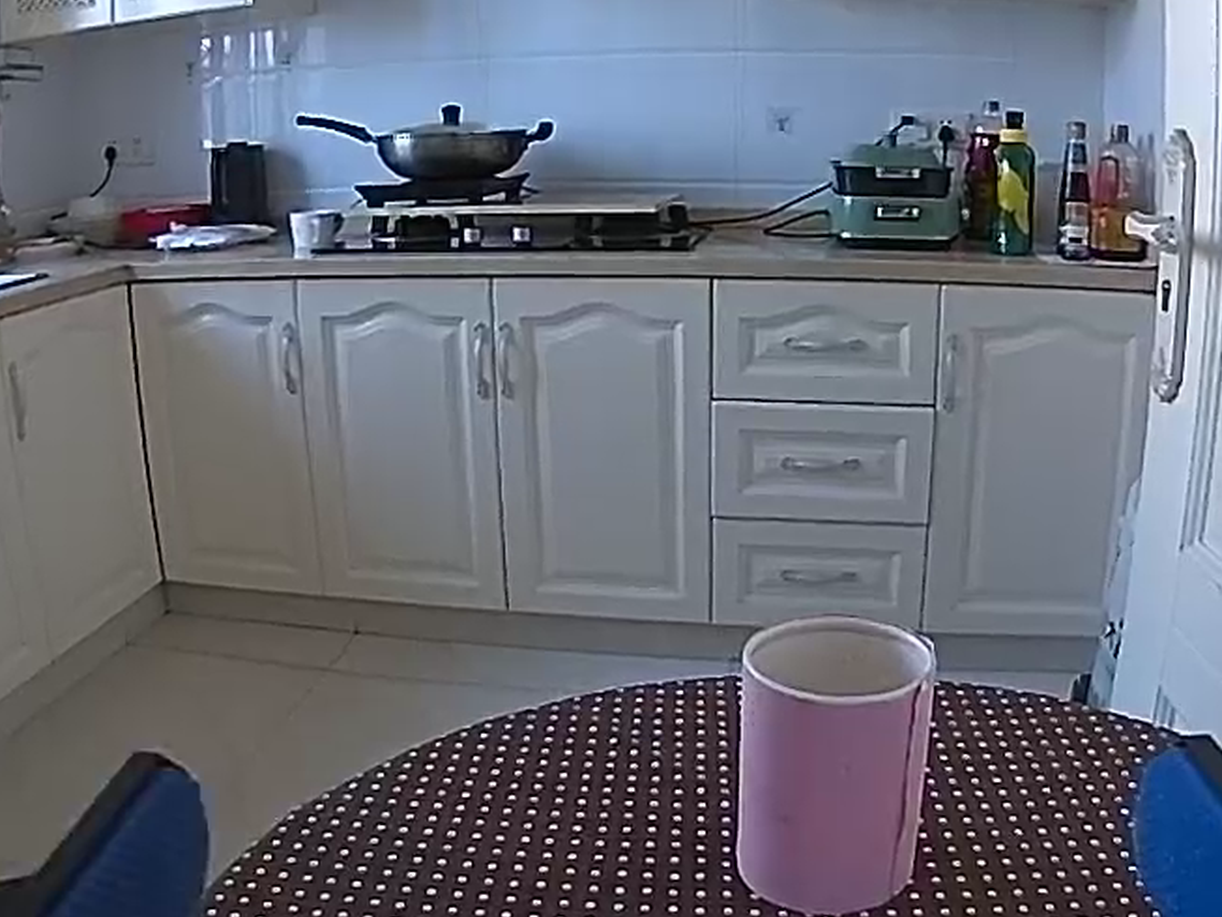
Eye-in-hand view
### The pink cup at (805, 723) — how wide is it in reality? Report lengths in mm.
I'd put it at 76 mm.

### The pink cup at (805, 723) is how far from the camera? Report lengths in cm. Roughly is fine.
Close to 44 cm.

